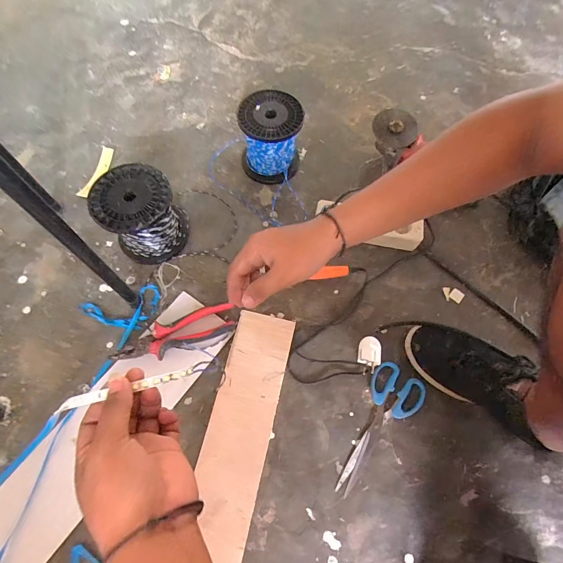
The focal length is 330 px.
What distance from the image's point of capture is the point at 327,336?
0.56 m

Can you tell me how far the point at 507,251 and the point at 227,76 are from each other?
2.437 ft

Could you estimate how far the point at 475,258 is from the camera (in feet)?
2.09

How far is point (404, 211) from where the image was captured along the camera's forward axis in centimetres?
35.1

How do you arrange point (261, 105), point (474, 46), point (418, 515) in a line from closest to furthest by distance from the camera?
1. point (418, 515)
2. point (261, 105)
3. point (474, 46)

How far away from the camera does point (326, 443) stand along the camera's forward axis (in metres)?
0.50

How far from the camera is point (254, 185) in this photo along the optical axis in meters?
0.69

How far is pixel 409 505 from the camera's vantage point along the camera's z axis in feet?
1.56

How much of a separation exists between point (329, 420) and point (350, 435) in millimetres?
38

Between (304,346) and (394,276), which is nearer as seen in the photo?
(304,346)

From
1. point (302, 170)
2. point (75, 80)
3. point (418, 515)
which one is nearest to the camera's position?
point (418, 515)

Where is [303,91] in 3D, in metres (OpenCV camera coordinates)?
(0.053, -0.455, 0.788)

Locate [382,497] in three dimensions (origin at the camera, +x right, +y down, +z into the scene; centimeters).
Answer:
(14.6, 31.4, 47.8)

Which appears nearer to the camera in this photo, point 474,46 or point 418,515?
point 418,515

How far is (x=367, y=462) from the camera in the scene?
0.49 metres

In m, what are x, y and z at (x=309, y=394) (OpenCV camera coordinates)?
(0.045, 0.182, 0.530)

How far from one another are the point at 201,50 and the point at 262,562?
1064mm

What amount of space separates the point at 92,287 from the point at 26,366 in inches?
6.16

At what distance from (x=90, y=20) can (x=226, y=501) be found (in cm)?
113.9

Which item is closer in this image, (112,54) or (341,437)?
(341,437)

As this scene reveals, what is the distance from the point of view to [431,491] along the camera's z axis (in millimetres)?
486

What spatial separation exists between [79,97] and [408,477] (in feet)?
3.32

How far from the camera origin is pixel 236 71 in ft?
2.67
